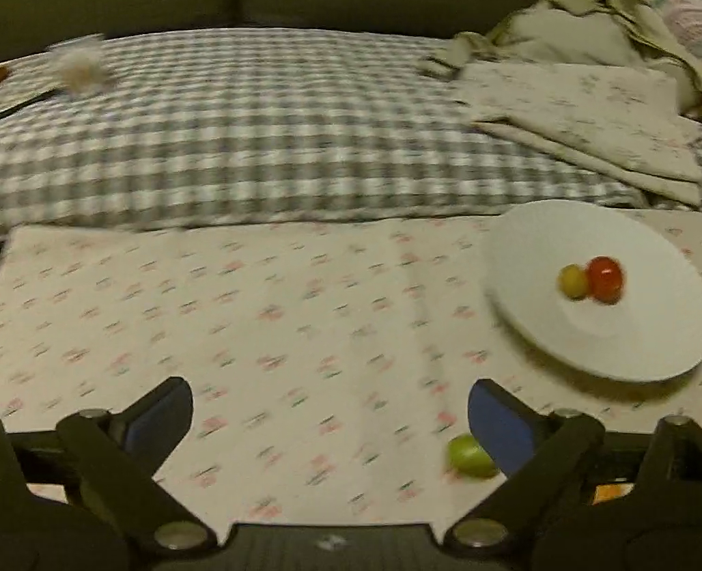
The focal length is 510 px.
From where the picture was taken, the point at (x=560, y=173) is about 49.4 centimeters away.
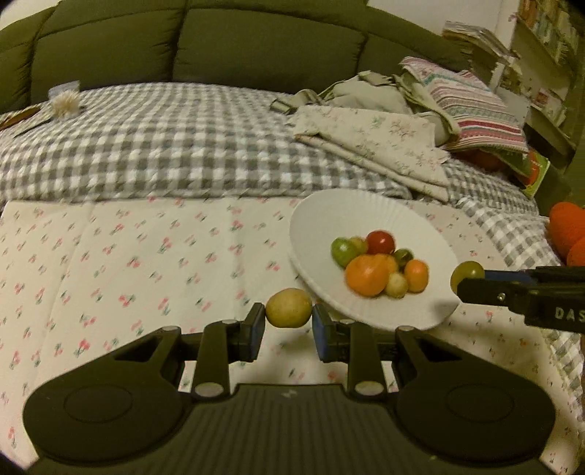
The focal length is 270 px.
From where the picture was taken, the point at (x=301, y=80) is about 70.1 centimeters away.
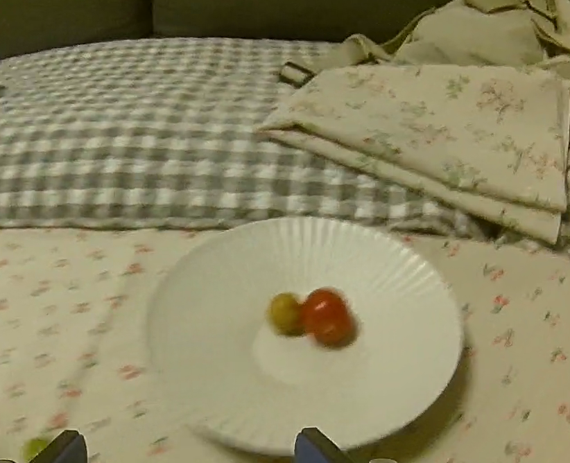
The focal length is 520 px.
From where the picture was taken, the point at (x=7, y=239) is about 47.8 centimeters away.
